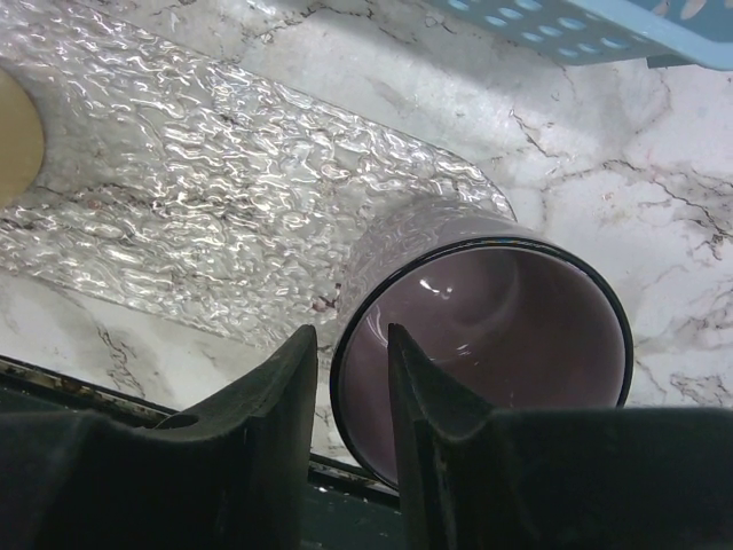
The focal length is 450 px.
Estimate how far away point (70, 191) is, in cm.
19.2
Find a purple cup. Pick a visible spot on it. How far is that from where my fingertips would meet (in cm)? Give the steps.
Where the fingertips would meet: at (352, 337), depth ≈ 14.9 cm
Purple cup: at (507, 312), depth ≈ 20.5 cm
Ahead = object depth - fingertip depth = 20.5 - 14.9 = 5.6 cm
Right of the fingertips ≈ 6.9 cm
Down from the fingertips ≈ -0.4 cm
Distance = sqrt(ahead^2 + right^2 + down^2) = sqrt(5.6^2 + 6.9^2 + (-0.4)^2) = 8.9 cm
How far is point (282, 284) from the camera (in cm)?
21.1
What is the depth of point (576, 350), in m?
0.150
